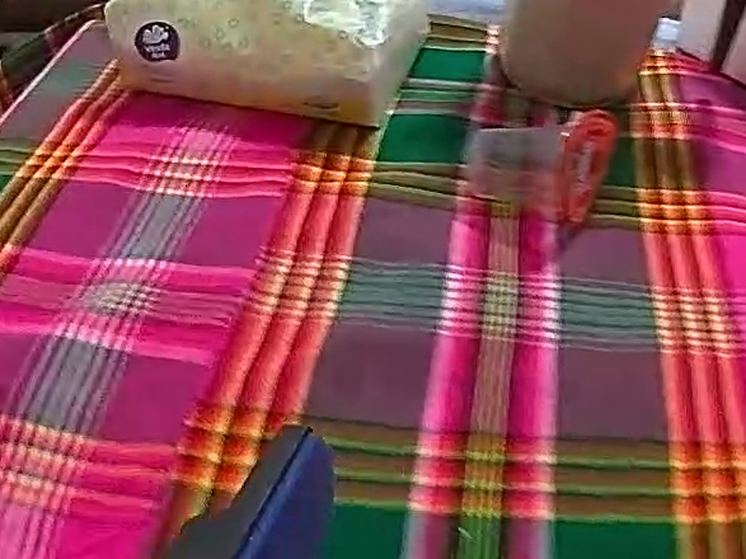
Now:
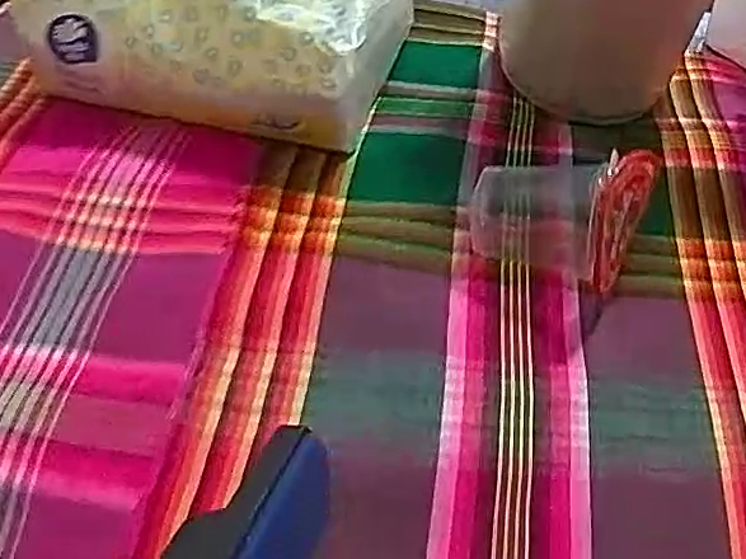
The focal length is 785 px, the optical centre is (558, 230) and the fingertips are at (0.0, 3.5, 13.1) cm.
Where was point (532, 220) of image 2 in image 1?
[520, 170]
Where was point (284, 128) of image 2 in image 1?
[326, 108]
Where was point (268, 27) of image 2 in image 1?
[314, 28]
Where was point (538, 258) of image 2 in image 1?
[523, 198]
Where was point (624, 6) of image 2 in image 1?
[593, 11]
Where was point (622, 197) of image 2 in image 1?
[582, 144]
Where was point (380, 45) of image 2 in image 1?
[401, 44]
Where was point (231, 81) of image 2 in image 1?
[285, 71]
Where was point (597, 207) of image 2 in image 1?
[564, 152]
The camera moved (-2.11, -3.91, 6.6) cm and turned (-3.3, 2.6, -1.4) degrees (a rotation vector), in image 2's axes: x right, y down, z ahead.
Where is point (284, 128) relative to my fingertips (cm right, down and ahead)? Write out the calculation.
Same point in image 1: (326, 108)
Lens distortion: small
Without the rotation = (326, 108) rotated by (3.3, -2.6, 1.4) degrees = (288, 53)
Shift in y = 53 − 128 = -75 px
Pixels from centre = 53 − 230 = -177 px
Depth = (focal length × move down − pixels from centre × move ahead) / shift = (785 × (-3.91) − (-177) × 6.6) / (-75) = (-3069.35 − (-1168.2)) / (-75) = -1901.15 / (-75) = 25.3 cm
Right of the camera ≈ -9.3 cm
Down from the camera ≈ -3.5 cm
Offset = (right, down, depth) − fingertips = (-9.3, -3.5, 25.3) − (0.0, 3.5, 13.1) = (-9.3, -7.0, 12.2) cm
If I closed now, would that point be between the fingertips? no
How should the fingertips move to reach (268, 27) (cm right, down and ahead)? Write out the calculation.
Same point in image 1: (314, 28)
Lens distortion: large, but it has little effect on this depth
Without the rotation = (314, 28) rotated by (3.3, -2.6, 1.4) degrees = (276, -31)
Shift in y = -31 − 27 = -58 px
Pixels from centre = -31 − 230 = -261 px
Depth = (focal length × move down − pixels from centre × move ahead) / shift = (785 × (-3.91) − (-261) × 6.6) / (-58) = (-3069.35 − (-1722.6)) / (-58) = -1346.75 / (-58) = 23.2 cm
Right of the camera ≈ -9.3 cm
Down from the camera ≈ -6.5 cm
Offset = (right, down, depth) − fingertips = (-9.3, -6.5, 23.2) − (0.0, 3.5, 13.1) = (-9.3, -10.0, 10.1) cm
If I closed now, would that point be between the fingertips? no
